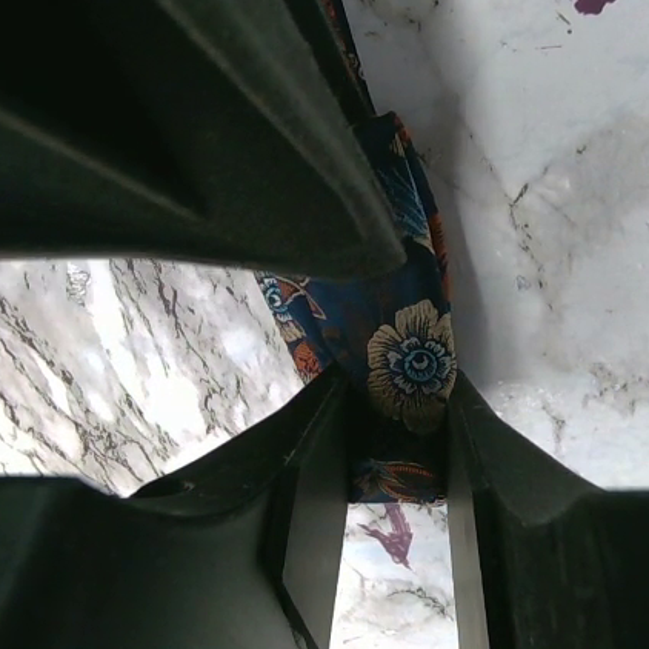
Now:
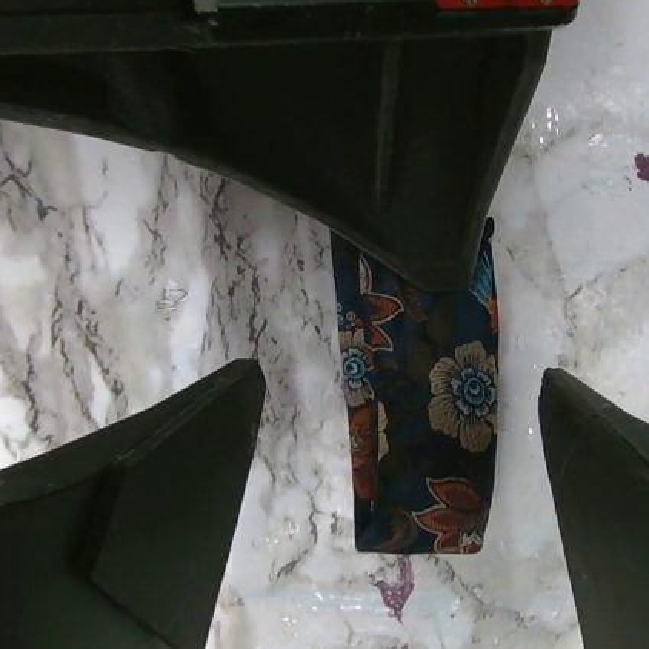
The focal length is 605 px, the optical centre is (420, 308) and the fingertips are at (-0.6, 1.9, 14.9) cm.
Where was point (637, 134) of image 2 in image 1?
out of view
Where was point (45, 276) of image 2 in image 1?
out of view
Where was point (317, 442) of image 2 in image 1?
[269, 406]
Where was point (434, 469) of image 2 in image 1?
[382, 451]
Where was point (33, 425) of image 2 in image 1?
[13, 419]
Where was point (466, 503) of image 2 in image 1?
[421, 481]
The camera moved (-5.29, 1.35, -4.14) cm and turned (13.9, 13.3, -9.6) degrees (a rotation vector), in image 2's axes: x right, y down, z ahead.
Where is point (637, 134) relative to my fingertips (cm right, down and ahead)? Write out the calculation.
In image 1: out of view, so can't triangulate
Estimated depth ≈ 16.7 cm
Right of the camera = (x − centre x) × depth / focal length = (637 − 420) × 16.7 / 605 = 6.0 cm
Down from the camera = (y − centre y) × depth / focal length = (134 − 308) × 16.7 / 605 = -4.8 cm
Offset = (right, down, depth) − fingertips = (6.0, -4.8, 16.7) − (-0.6, 1.9, 14.9) = (6.6, -6.7, 1.8) cm
Would the fingertips close on that exact spot? no
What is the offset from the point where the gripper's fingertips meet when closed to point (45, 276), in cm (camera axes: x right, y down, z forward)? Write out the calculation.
In image 1: out of view, so can't triangulate
Estimated depth ≈ 17.2 cm
Right of the camera = (x − centre x) × depth / focal length = (45 − 420) × 17.2 / 605 = -10.7 cm
Down from the camera = (y − centre y) × depth / focal length = (276 − 308) × 17.2 / 605 = -0.9 cm
Offset = (right, down, depth) − fingertips = (-10.7, -0.9, 17.2) − (-0.6, 1.9, 14.9) = (-10.1, -2.8, 2.3) cm
Would the fingertips close on that exact spot? no
